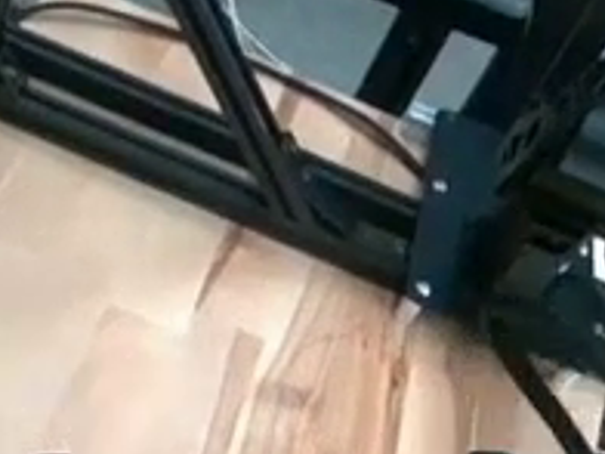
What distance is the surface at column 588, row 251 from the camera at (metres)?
0.682 metres.
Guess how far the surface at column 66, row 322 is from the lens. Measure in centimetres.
51.8 centimetres.
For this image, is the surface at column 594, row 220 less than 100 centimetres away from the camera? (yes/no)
Yes.
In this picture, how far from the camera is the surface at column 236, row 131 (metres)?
0.584 metres.
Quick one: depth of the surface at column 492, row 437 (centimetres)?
57.7 centimetres.
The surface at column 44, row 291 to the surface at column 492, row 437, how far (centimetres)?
26.6 centimetres.
